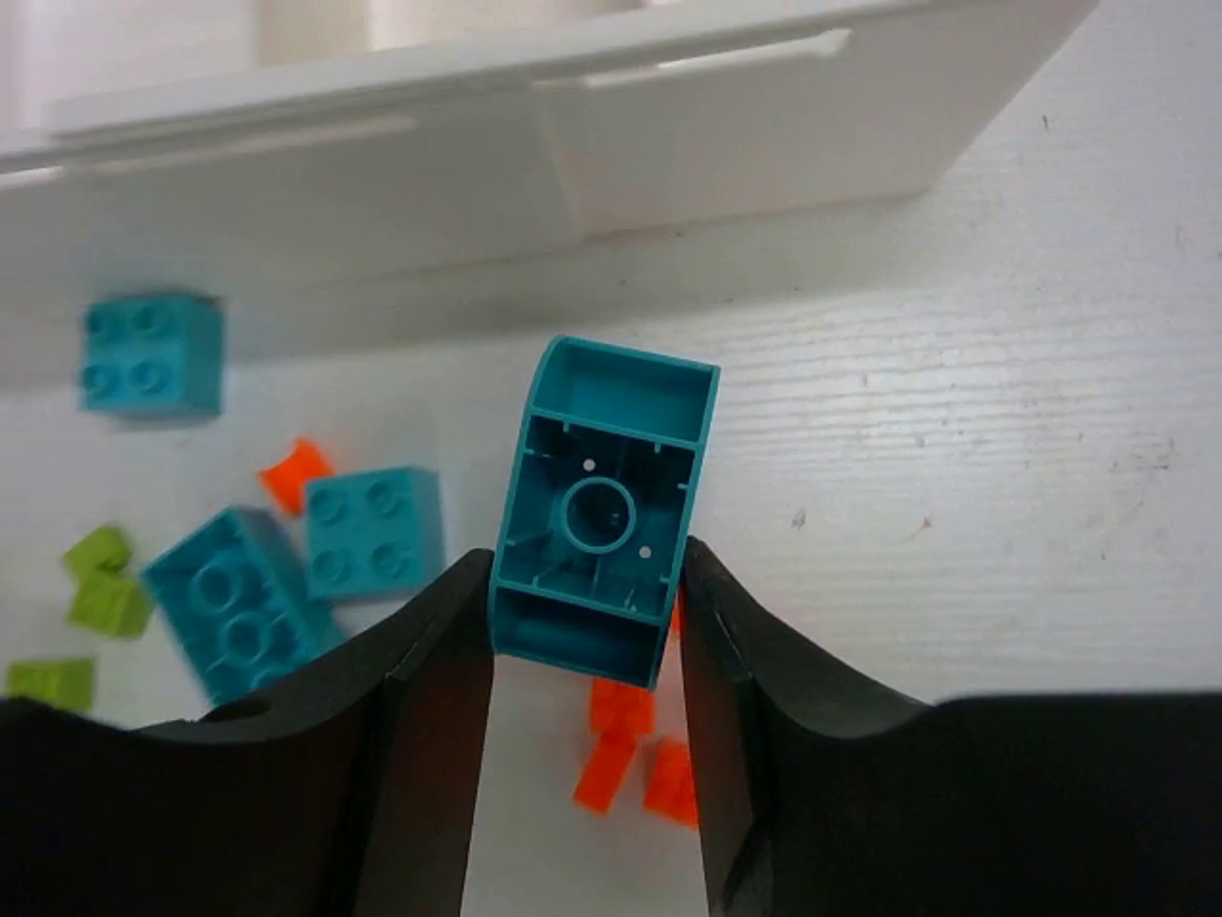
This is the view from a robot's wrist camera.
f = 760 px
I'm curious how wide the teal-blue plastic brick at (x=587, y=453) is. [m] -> 0.031m
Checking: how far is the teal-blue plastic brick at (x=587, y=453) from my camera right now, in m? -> 0.133m
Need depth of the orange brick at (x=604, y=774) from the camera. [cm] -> 18.5cm
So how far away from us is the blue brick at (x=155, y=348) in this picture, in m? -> 0.210m
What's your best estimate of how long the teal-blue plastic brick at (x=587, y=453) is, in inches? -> 2.2in
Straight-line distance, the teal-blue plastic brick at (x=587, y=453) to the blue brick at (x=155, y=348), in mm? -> 149mm
